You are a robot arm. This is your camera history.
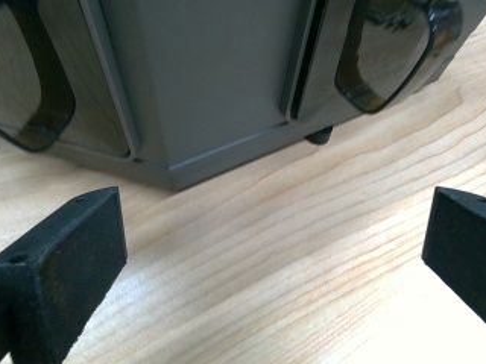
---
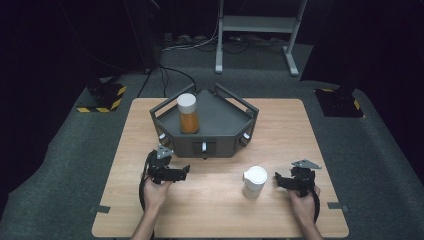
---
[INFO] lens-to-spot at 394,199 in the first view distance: 214 mm
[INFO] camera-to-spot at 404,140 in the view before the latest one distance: 242 mm
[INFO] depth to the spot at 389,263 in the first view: 190 mm
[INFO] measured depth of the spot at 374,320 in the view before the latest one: 172 mm
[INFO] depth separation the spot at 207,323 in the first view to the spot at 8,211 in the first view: 27 mm
